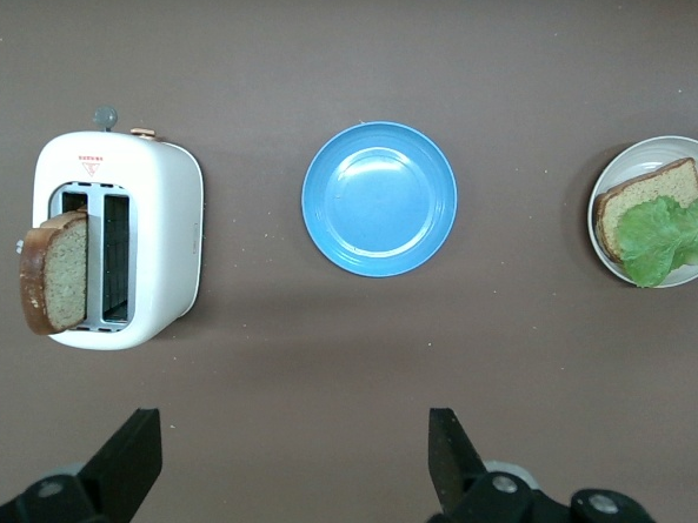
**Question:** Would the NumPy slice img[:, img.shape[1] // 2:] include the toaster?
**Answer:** no

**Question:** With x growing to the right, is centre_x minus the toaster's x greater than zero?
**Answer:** yes

